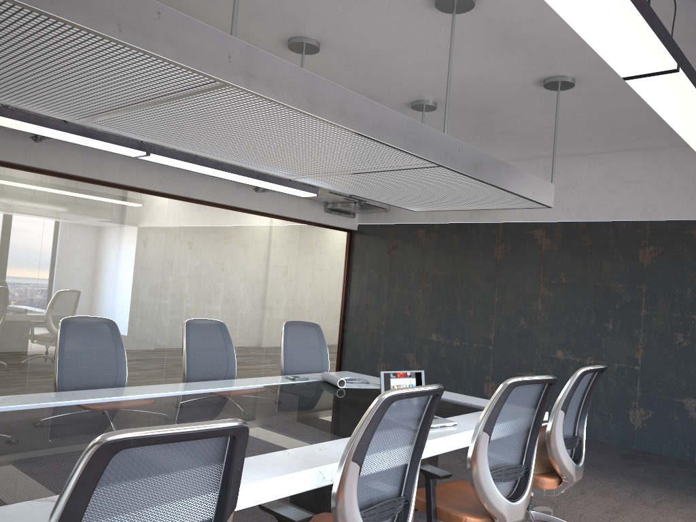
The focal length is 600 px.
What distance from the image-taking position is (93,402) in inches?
133

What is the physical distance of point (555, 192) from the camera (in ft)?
24.6

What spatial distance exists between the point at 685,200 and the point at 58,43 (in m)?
6.40

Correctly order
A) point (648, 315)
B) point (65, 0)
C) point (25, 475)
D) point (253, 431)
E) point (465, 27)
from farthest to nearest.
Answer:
1. point (648, 315)
2. point (465, 27)
3. point (253, 431)
4. point (25, 475)
5. point (65, 0)

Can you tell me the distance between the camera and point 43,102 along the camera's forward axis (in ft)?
10.1

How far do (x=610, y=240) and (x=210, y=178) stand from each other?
15.9ft

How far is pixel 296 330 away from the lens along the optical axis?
17.9 ft

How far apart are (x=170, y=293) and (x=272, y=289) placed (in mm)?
1609

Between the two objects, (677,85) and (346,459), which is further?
(677,85)

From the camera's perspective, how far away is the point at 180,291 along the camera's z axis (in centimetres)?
735

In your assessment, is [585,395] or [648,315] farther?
[648,315]

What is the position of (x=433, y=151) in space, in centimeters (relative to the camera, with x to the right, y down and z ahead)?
(51, -65, 359)

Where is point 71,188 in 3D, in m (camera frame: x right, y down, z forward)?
(-2.90, -0.76, 6.32)

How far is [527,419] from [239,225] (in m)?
5.60

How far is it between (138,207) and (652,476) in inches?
235

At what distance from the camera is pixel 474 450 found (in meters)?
2.83

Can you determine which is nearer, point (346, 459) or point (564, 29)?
point (346, 459)

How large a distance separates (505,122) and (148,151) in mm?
3567

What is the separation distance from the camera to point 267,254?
837cm

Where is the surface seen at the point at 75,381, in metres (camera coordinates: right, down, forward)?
(-1.76, 0.78, 3.90)

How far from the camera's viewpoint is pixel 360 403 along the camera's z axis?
4.01 metres

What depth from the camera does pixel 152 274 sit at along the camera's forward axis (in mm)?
7059

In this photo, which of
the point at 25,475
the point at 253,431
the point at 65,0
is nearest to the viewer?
the point at 65,0
